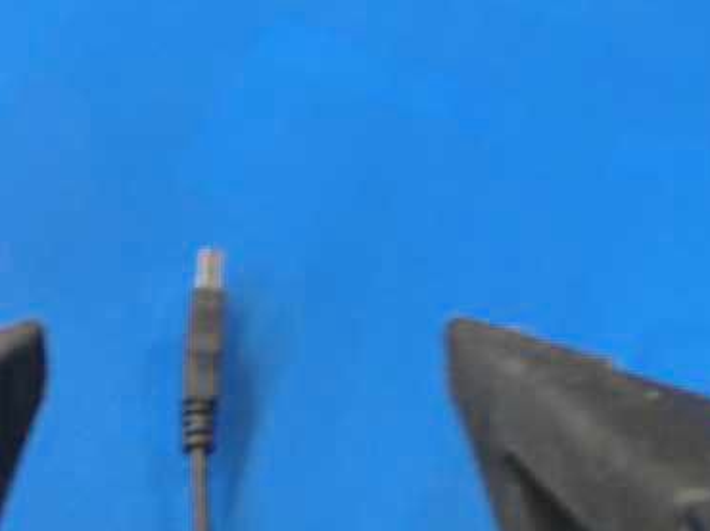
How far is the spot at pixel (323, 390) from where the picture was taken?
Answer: 28.3 cm.
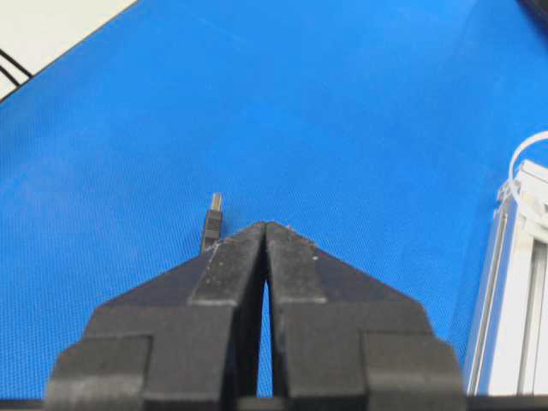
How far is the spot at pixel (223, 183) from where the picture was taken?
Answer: 31.1 cm.
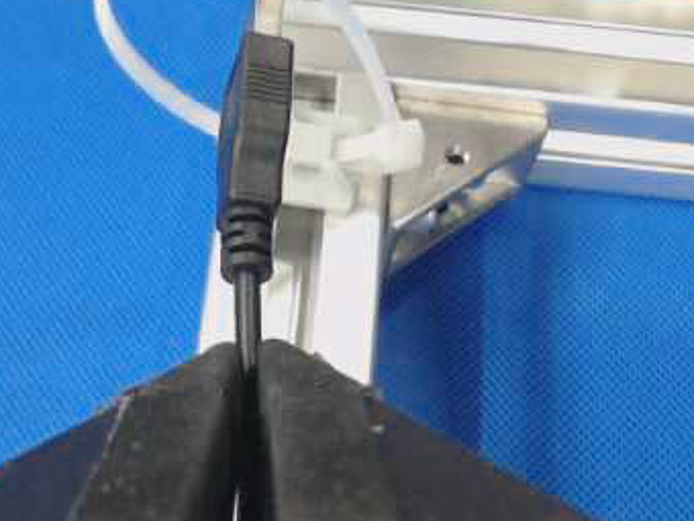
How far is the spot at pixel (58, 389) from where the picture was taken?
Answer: 24.3 cm.
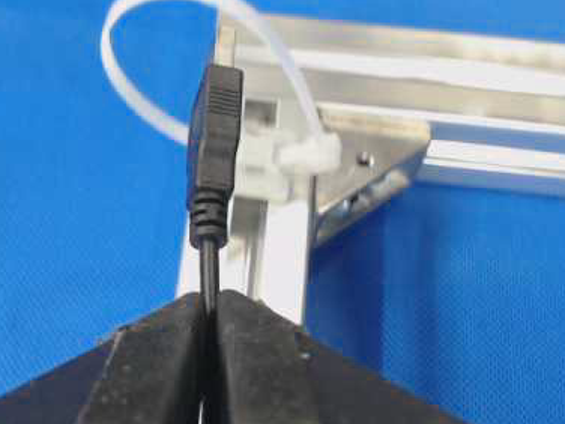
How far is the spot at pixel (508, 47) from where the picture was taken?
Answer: 26.3 cm.
